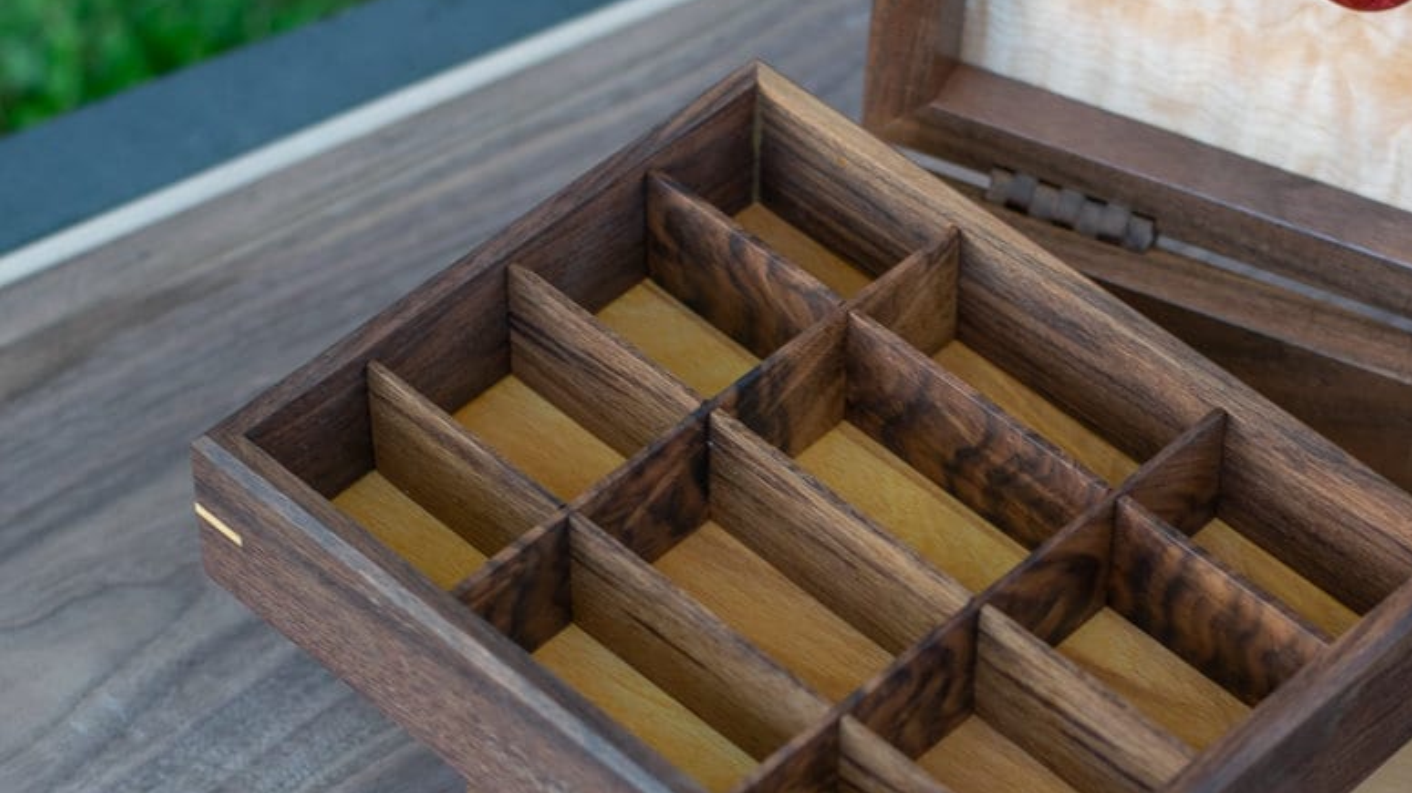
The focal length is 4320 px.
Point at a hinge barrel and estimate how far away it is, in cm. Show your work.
Pixel: (1071, 208)
Edges: (987, 179), (1153, 239)
Apparent size = √((1153 − 987)² + (239 − 179)²) = 177 px
Actual size ≈ 4.6 cm
Depth = focal length × actual size ÷ apparent size = 4320 × 4.6 ÷ 177 = 112.3 cm
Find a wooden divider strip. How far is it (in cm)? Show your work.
Pixel: (686, 646)
Edges: (570, 545), (796, 735)
Apparent size = √((796 − 570)² + (735 − 545)²) = 295 px
Actual size ≈ 6.7 cm
Depth = focal length × actual size ÷ apparent size = 4320 × 6.7 ÷ 295 = 98.1 cm
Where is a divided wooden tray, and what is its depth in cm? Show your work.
Pixel: (845, 587)
Edges: (285, 385), (1370, 770)
Apparent size = √((1370 − 285)² + (770 − 385)²) = 1151 px
Actual size ≈ 26.7 cm
Depth = focal length × actual size ÷ apparent size = 4320 × 26.7 ÷ 1151 = 100.2 cm
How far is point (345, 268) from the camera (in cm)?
119.0
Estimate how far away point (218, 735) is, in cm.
108.8
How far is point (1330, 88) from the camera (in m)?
1.098
